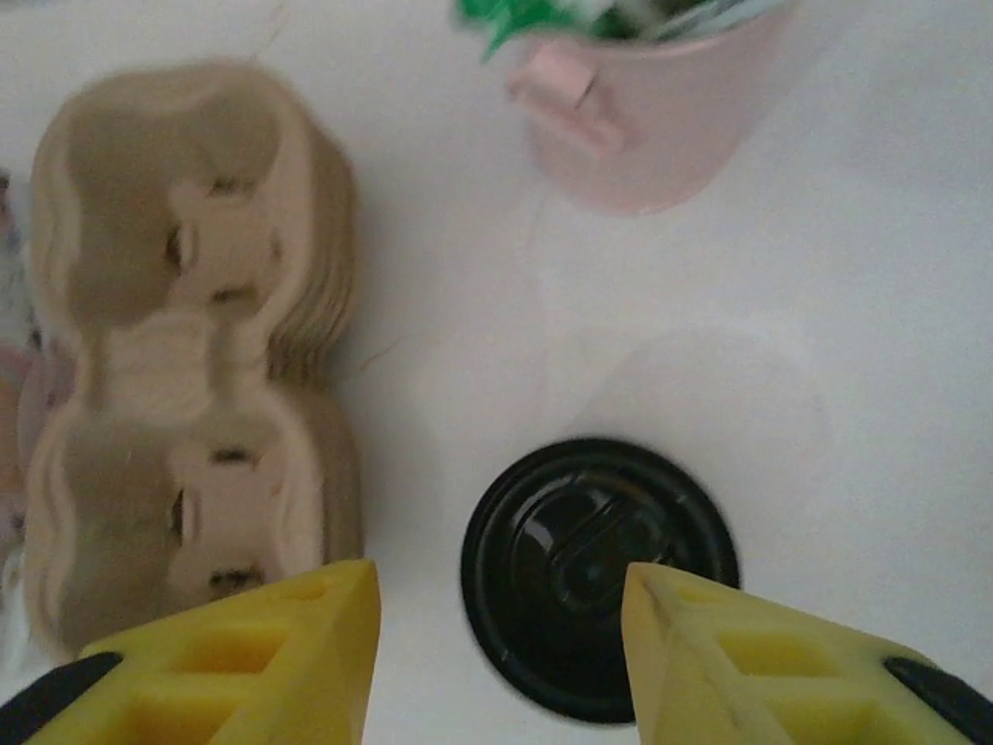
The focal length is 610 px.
To come at the pink cup at (636, 123) from its side facing the gripper, should you approach it from its right or left, in the camera's view? Left.
Camera's-eye view: which sideways move, right or left, would carry the gripper clear of the pink cup at (636, 123)? Left.
